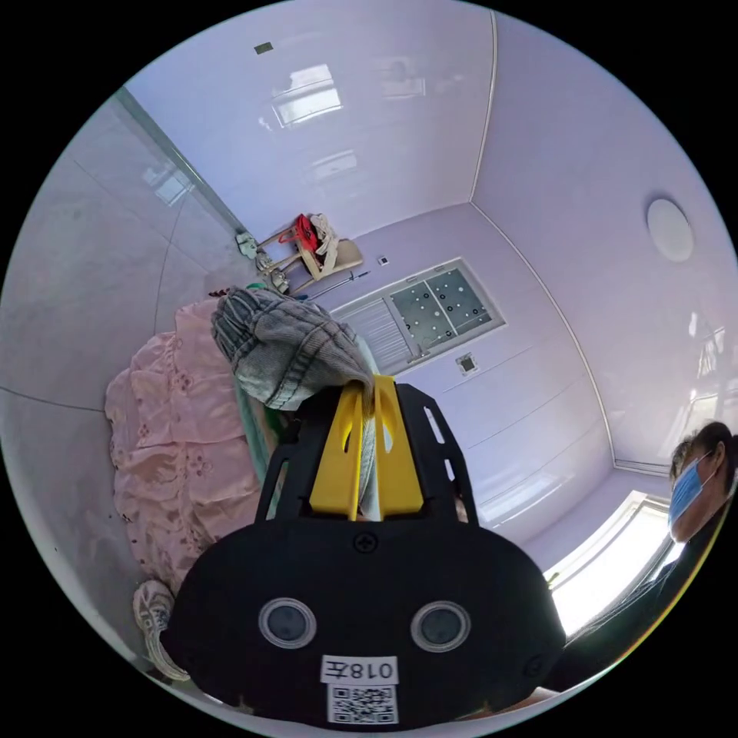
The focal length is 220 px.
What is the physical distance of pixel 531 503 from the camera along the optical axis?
7.948 ft

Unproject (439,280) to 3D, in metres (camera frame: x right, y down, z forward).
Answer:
(1.155, -1.585, 3.332)

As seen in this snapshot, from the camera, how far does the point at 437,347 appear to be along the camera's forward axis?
10.251 ft

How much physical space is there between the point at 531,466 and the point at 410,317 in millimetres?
3011

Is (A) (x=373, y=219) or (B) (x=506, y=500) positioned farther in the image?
(A) (x=373, y=219)

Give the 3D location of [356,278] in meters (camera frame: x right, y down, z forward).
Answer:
(-0.254, -1.700, 3.582)

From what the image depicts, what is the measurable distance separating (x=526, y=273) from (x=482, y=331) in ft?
5.33

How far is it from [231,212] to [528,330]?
5084 mm

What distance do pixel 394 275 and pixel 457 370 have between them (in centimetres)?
191.5

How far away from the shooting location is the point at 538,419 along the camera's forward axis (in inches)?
104.46

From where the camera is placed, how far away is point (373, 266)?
3.58 metres

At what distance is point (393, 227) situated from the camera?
3720mm

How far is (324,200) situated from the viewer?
2.86 meters

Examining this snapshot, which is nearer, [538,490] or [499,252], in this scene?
[538,490]

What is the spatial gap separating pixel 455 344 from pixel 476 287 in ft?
3.66

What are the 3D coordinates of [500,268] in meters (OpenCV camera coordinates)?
(2.331, -1.907, 3.182)

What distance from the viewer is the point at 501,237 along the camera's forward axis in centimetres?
330.6

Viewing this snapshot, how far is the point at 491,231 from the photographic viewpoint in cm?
337.2

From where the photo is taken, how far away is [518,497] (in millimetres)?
2492

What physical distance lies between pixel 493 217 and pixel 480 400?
3747 mm

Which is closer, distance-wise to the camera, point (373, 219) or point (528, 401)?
point (528, 401)
